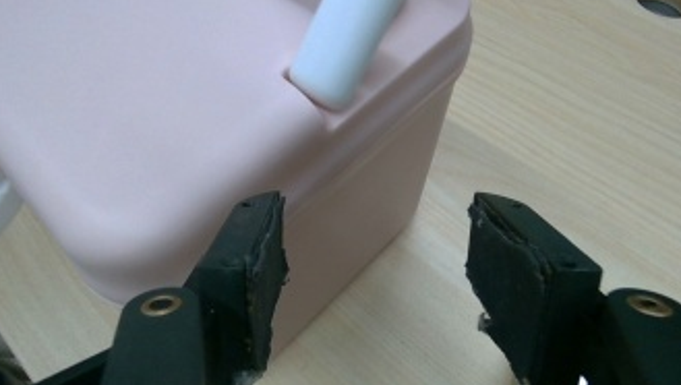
<question>How far does the spot at (75, 297) lie from the point of view of this shot?</question>
<answer>It's about 25.0 centimetres away.</answer>
<question>Less than 30 centimetres between the lens and the spot at (129, 201)? Answer yes or no.</question>
<answer>yes</answer>
<question>the depth at the spot at (545, 114)?</question>
<answer>I'd estimate 31.6 centimetres.</answer>
<question>how much behind the spot at (506, 288) is the spot at (67, 301)</question>
<answer>16.5 centimetres.</answer>
